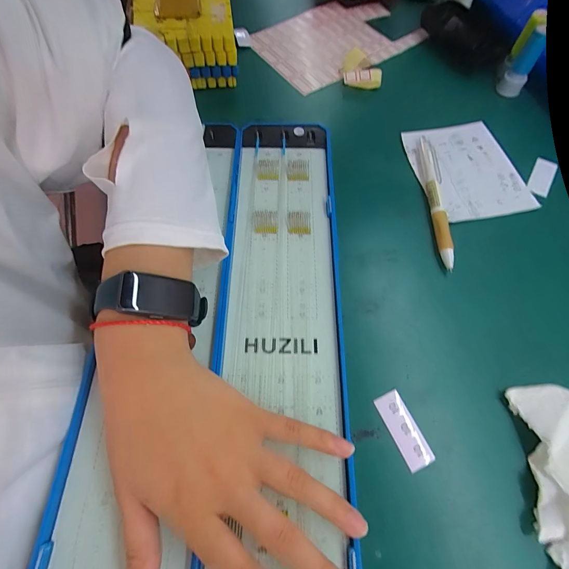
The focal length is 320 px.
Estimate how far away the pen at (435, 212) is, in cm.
28.6
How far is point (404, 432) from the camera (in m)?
0.209
